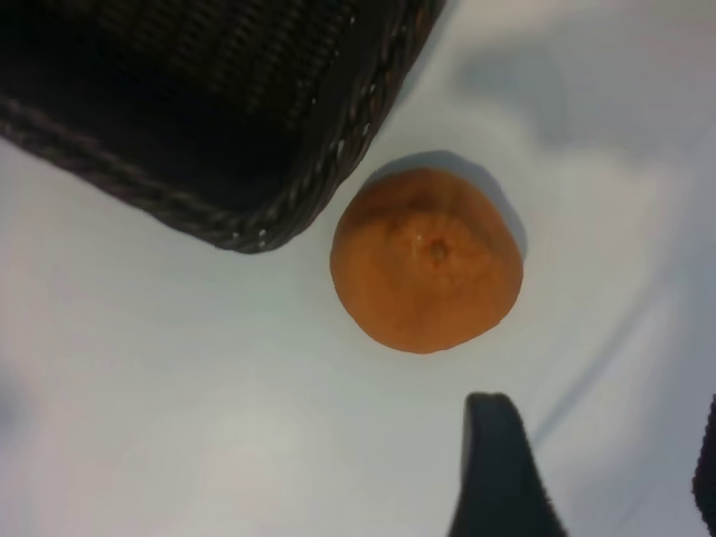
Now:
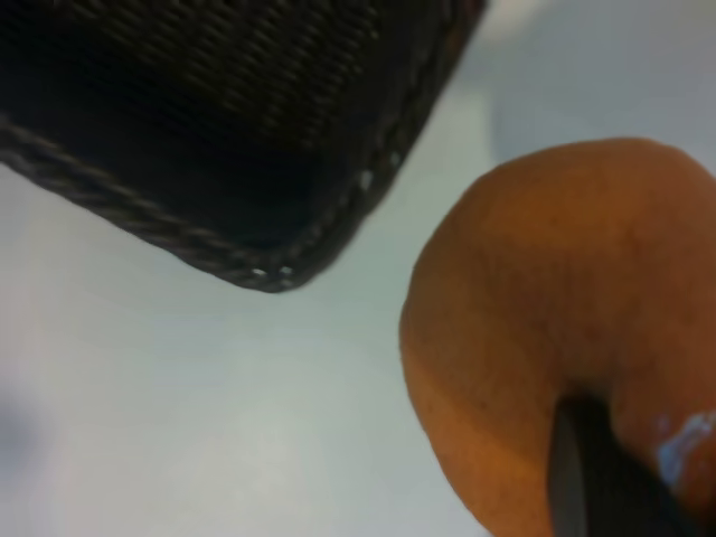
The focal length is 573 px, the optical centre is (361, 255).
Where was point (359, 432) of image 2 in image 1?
[339, 403]
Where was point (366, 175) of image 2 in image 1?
[340, 144]
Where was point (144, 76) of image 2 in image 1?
[133, 59]
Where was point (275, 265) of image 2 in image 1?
[253, 227]
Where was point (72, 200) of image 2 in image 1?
[60, 167]
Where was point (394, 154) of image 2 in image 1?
[366, 126]
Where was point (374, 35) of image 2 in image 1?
[353, 20]
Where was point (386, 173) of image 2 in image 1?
[358, 142]
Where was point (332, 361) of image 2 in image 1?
[313, 334]
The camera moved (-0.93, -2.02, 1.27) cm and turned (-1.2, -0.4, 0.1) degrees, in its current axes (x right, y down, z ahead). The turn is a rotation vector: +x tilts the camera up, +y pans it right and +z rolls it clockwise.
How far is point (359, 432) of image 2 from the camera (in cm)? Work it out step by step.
In image 1: (339, 403)
Lens distortion: small
Without the rotation = (339, 403) rotated by (1.2, 0.4, -0.1) degrees = (343, 390)
Parallax in y = 390 - 432 = -42 px
Pixels from centre = 390 - 255 = 135 px
Depth = (focal length * move down - pixels from centre * move ahead) / parallax = (573 * (-2.02) - 135 * 1.27) / (-42) = (-1157.46 - 171.45) / (-42) = -1328.91 / (-42) = 31.6 cm
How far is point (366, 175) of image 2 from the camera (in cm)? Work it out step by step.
In image 1: (340, 144)
Lens distortion: small
Without the rotation = (340, 144) rotated by (1.2, 0.4, -0.1) degrees = (344, 132)
Parallax in y = 132 - 175 = -43 px
Pixels from centre = 132 - 255 = -123 px
Depth = (focal length * move down - pixels from centre * move ahead) / parallax = (573 * (-2.02) - (-123) * 1.27) / (-43) = (-1157.46 - (-156.21)) / (-43) = -1001.25 / (-43) = 23.3 cm
